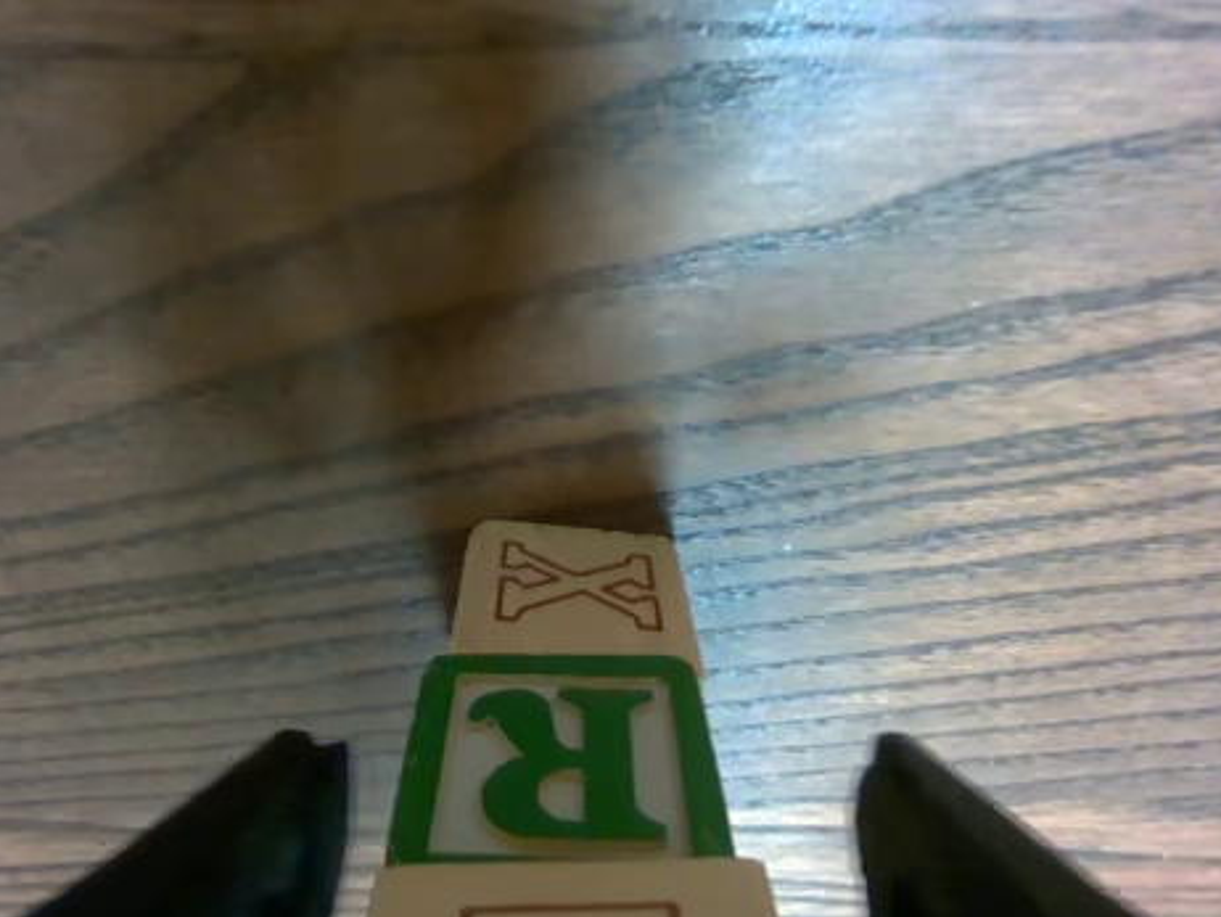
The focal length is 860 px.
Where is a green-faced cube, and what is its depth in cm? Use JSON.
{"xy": [561, 765], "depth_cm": 8.2}
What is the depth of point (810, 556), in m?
0.126
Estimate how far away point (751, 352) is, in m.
0.111
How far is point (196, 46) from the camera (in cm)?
9.4
